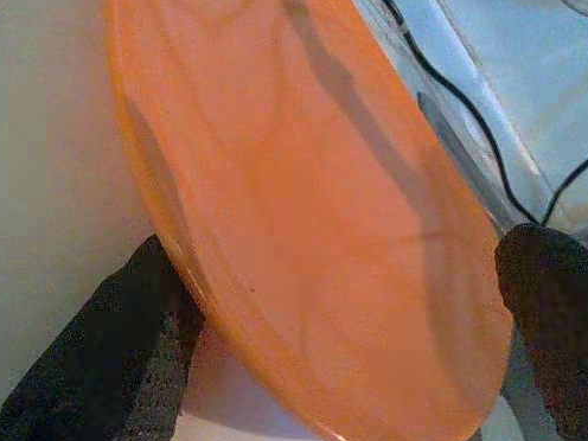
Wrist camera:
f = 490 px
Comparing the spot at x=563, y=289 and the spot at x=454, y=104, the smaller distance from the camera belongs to the spot at x=563, y=289.
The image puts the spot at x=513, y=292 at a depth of 9.3 cm.
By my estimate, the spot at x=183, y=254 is 8.3 cm from the camera.
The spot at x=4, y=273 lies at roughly 8.2 cm from the camera.
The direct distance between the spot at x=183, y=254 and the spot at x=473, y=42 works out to 40.8 cm.
